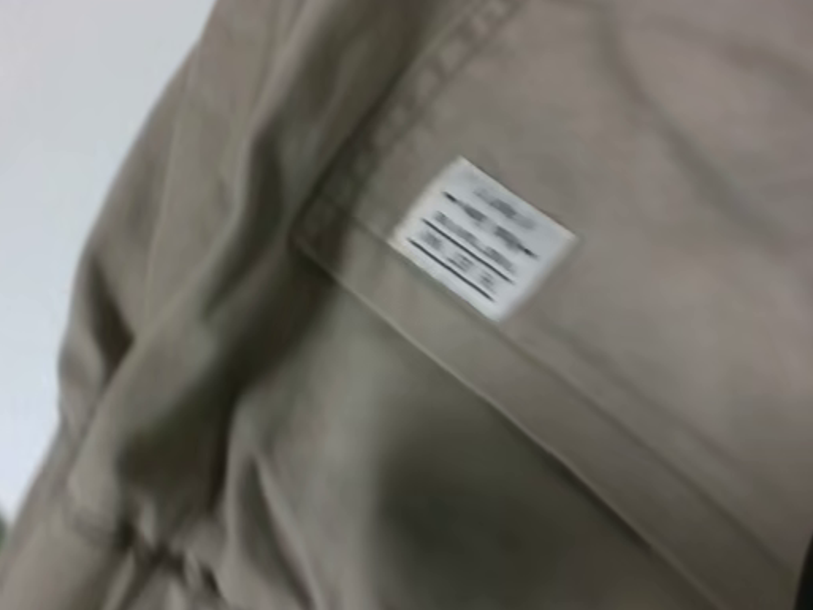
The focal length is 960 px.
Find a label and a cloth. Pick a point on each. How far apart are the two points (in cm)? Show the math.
Label: pixel (484, 236), depth ≈ 21.8 cm
Cloth: pixel (474, 465), depth ≈ 20.5 cm
Difference across the image ≈ 5.1 cm
Depth difference = 21.8 − 20.5 = 1.3 cm
Straight-line distance = √(difference across the image² + depth difference²) = √(5.1² + 1.3²) = 5.3 cm
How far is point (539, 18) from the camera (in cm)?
22.0
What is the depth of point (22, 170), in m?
0.272
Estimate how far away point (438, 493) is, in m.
0.206
